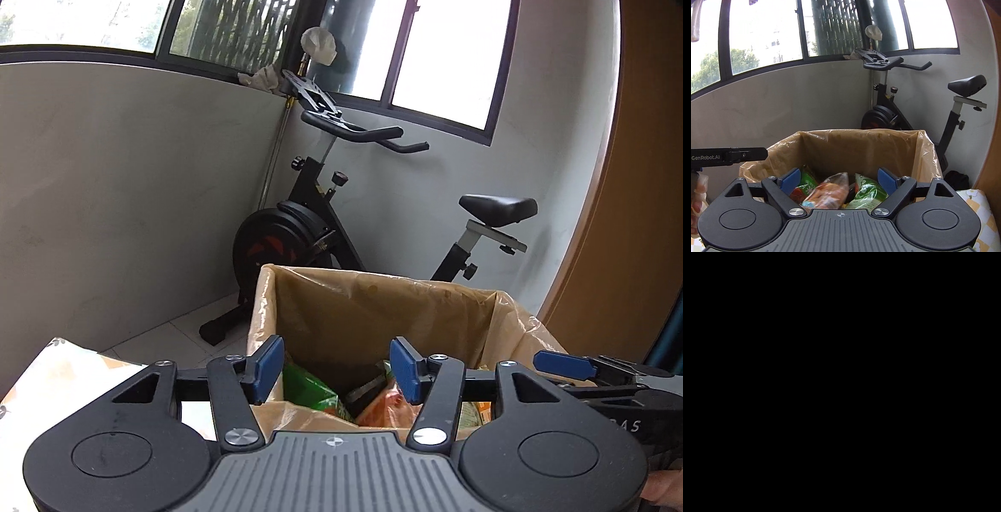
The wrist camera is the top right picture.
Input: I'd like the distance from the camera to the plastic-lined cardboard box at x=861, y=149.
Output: About 31.6 centimeters.
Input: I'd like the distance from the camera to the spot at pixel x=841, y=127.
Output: About 138.6 centimeters.
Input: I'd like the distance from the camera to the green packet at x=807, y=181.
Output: About 30.7 centimeters.
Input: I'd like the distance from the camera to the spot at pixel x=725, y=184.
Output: About 99.1 centimeters.
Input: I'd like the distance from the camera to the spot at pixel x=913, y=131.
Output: About 26.5 centimeters.
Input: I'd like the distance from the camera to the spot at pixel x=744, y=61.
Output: About 94.8 centimeters.
